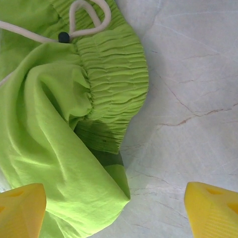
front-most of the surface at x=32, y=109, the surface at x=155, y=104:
The surface at x=32, y=109.
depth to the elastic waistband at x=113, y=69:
13.6cm.
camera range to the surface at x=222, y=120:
14.1cm.
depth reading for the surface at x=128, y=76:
13.8cm.
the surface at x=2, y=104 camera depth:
12.2cm.
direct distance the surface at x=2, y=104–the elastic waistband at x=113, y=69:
7.7cm.
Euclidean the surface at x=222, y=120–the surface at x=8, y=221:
13.9cm.
